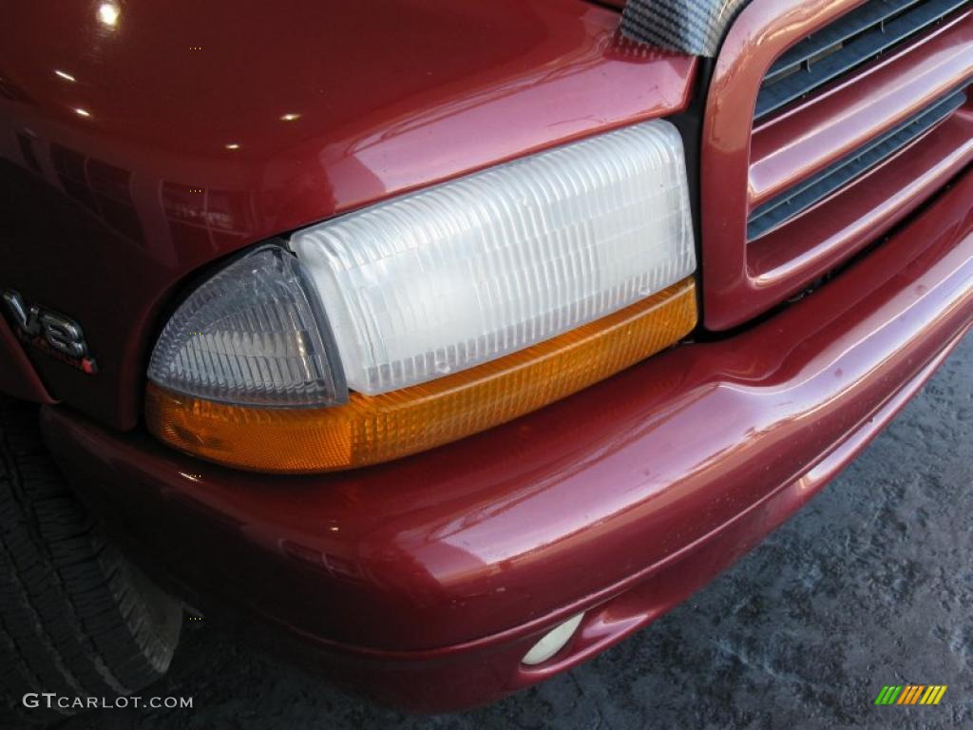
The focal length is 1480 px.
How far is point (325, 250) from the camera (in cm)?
105.9
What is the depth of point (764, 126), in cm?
125.6
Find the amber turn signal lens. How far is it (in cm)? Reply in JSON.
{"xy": [427, 399], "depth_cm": 112.0}
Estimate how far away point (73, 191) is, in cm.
110.0
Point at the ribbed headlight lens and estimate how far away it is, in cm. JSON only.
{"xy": [435, 312], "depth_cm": 110.2}
